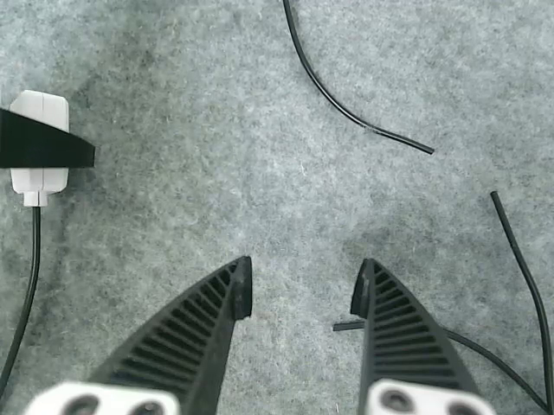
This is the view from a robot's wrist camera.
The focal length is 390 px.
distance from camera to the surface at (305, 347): 8.2 inches
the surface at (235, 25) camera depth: 9.0 inches
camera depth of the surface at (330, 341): 8.2 inches
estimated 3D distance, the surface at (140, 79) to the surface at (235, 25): 2.5 inches
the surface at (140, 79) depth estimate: 8.8 inches
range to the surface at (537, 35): 9.1 inches
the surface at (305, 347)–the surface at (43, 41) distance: 9.0 inches
